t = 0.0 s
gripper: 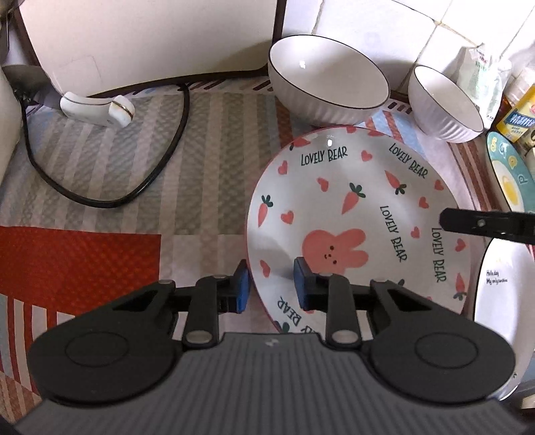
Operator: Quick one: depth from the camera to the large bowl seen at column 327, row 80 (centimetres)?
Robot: 24.0
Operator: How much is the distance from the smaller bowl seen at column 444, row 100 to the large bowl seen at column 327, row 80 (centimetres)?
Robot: 17.6
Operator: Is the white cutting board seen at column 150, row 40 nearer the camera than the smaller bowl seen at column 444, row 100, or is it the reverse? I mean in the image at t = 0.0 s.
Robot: white cutting board
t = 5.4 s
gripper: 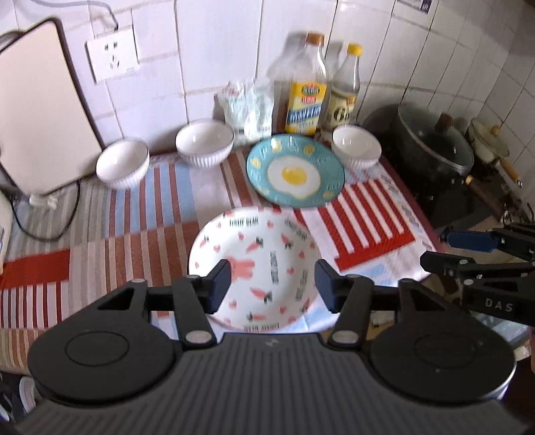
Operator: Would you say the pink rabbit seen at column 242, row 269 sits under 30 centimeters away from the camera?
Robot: Nope
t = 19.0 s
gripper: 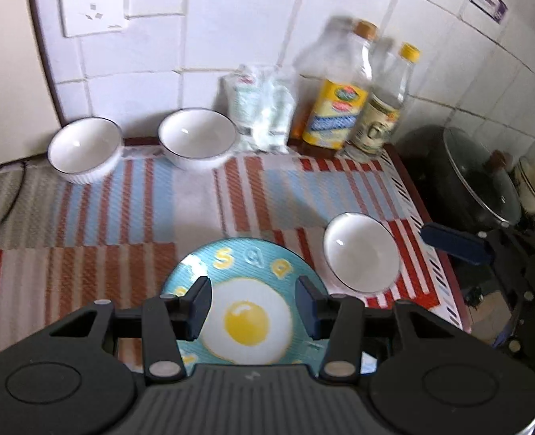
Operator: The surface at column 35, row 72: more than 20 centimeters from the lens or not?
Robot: Yep
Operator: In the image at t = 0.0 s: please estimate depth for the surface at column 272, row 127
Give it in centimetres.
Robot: 23.3
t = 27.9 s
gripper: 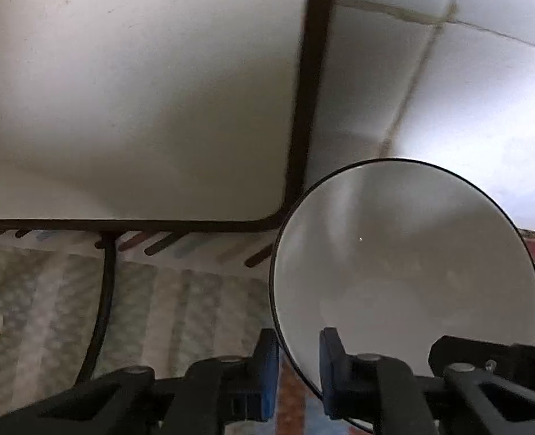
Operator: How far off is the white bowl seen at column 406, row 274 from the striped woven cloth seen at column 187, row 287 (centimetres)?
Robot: 11.4
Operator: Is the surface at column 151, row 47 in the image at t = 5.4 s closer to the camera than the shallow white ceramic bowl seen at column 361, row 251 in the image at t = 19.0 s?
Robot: Yep
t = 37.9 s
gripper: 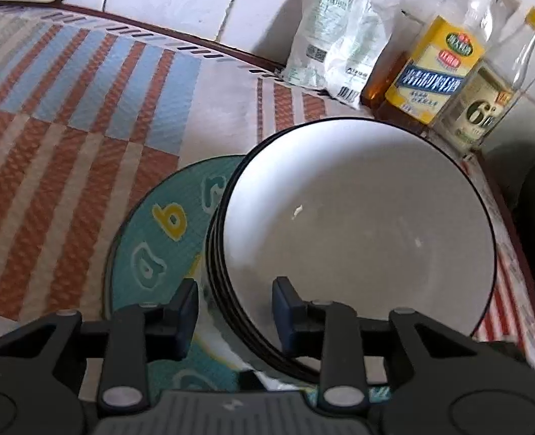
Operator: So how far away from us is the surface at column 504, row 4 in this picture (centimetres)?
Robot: 32.4
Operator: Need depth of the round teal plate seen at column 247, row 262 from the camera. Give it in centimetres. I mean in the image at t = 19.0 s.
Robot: 36.5
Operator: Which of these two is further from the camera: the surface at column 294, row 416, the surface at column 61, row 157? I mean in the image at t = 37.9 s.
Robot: surface at column 61, row 157
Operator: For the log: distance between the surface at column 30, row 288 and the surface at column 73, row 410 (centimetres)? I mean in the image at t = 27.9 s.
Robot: 17.4
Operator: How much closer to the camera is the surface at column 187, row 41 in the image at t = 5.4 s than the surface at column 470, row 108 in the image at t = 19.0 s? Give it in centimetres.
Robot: 21.3
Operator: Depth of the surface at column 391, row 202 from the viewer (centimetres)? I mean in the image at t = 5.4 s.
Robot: 48.7
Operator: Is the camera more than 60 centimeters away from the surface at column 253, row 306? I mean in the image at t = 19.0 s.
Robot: Nope
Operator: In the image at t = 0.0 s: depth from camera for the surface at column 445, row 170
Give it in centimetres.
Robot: 24.9
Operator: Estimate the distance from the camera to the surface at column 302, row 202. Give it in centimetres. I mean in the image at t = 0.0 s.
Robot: 18.4
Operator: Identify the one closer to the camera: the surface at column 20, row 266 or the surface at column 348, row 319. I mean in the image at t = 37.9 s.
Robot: surface at column 348, row 319
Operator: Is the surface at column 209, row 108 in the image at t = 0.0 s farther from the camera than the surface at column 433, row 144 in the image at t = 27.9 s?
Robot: Yep
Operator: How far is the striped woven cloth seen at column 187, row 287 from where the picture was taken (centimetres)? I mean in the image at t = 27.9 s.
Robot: 22.7
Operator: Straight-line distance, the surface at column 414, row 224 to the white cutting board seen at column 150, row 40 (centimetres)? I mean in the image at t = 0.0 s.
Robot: 29.2
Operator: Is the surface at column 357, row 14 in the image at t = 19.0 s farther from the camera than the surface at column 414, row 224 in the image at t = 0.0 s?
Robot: Yep
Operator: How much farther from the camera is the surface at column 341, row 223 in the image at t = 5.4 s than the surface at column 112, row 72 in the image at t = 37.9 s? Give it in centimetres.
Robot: 12.5
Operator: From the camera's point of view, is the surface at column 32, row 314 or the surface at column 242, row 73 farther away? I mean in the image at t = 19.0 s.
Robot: surface at column 242, row 73
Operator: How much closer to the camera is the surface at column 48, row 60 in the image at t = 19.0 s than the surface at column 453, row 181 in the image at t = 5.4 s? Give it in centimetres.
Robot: 18.2
